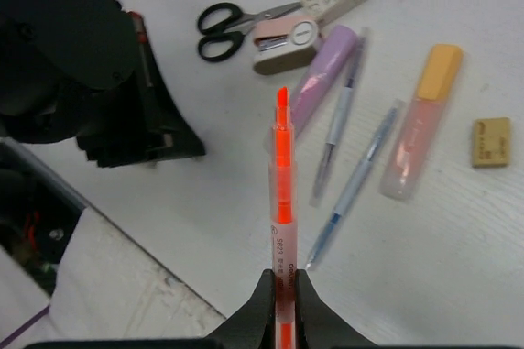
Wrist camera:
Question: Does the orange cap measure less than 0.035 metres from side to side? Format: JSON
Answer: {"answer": true}

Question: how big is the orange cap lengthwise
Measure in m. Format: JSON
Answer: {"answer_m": 0.043}

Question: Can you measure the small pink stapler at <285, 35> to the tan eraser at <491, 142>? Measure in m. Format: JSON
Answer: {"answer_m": 0.185}

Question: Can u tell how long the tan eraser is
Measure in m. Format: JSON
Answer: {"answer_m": 0.034}

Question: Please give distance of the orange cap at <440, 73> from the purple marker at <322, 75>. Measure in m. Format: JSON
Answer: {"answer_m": 0.090}

